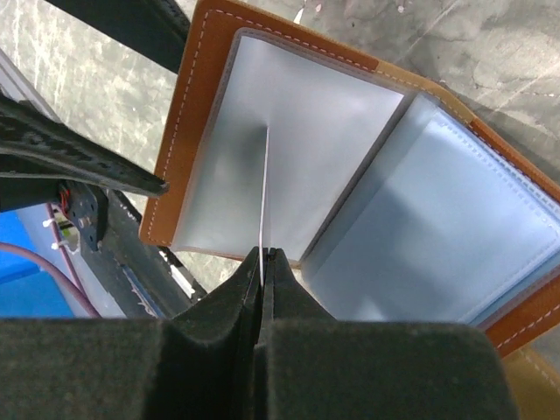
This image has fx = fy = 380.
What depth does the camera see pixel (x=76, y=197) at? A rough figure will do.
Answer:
15 inches
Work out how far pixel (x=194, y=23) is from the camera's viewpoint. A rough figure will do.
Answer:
4 inches
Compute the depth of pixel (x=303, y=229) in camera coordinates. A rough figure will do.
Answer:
6 inches
